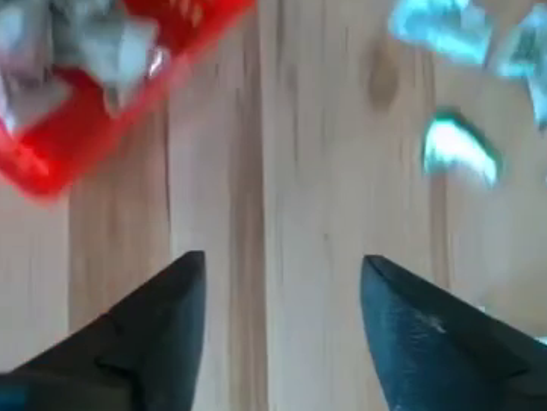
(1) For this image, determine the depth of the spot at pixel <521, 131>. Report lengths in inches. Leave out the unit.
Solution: 10.9
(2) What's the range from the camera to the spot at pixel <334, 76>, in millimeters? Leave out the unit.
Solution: 248
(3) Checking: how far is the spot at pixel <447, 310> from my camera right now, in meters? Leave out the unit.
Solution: 0.082
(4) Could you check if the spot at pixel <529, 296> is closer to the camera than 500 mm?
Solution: yes
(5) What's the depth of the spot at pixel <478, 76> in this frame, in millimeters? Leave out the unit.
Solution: 271
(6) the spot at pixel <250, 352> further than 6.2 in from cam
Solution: yes
